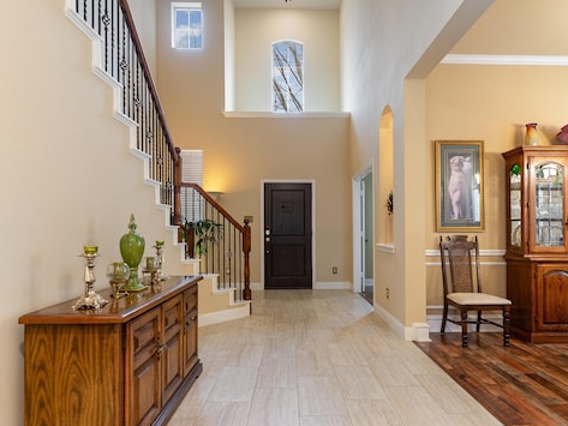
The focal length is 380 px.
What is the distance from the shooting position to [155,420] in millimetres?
2081

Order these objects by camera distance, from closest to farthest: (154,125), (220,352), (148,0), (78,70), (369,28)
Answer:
(78,70) → (220,352) → (154,125) → (369,28) → (148,0)

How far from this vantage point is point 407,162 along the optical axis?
3.85m

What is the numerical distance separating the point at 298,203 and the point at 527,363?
485cm

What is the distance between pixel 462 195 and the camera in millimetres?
4336

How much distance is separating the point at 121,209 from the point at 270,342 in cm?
193

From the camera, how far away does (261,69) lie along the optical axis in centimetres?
845

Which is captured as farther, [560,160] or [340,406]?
[560,160]

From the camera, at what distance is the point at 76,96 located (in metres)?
2.31

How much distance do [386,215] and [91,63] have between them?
12.1ft

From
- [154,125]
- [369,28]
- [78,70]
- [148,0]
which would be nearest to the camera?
[78,70]

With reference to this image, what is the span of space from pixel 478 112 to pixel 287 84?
488cm

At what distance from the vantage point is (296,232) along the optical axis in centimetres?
740

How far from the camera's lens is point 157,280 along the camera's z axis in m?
2.59

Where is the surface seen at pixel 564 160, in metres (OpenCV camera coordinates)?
(2.92, -0.55, 3.85)

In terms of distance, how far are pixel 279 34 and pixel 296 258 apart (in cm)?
485

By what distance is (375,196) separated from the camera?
514 cm

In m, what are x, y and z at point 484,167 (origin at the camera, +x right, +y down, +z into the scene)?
(2.32, -0.52, 4.34)

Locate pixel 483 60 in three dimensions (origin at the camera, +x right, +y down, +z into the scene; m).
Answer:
(2.32, -1.76, 4.40)

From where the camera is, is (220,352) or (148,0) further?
(148,0)

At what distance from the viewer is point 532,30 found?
3.84m

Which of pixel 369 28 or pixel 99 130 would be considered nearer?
pixel 99 130

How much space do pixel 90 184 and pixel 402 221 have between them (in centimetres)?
284
